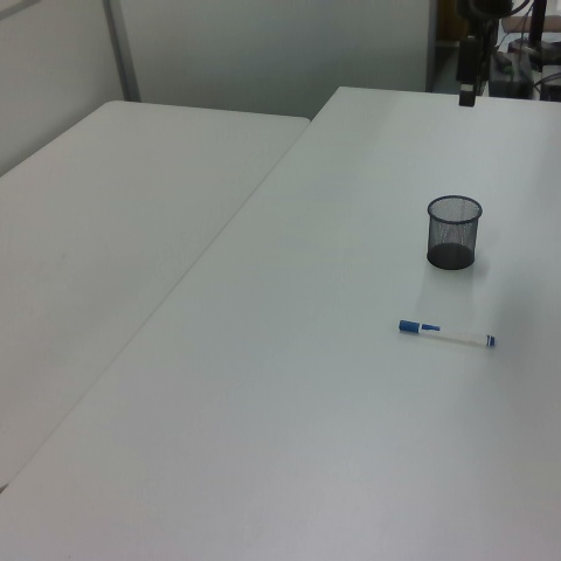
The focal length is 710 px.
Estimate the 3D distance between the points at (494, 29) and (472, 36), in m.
0.065
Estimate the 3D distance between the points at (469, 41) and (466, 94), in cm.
7.8
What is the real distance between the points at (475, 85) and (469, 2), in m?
0.109
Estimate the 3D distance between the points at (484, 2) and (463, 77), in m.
0.095
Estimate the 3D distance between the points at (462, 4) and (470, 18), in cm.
2.1
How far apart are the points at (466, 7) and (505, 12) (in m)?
0.051
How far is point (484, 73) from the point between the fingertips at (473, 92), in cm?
4.6
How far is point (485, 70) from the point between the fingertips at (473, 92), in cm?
4.7
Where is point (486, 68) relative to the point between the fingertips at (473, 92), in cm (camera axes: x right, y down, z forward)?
2.3, -4.0, 1.6
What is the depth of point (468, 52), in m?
0.936
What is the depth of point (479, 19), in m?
0.937
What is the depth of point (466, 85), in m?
0.978
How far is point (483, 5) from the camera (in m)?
0.925
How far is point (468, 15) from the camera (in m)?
0.942
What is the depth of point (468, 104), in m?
0.995
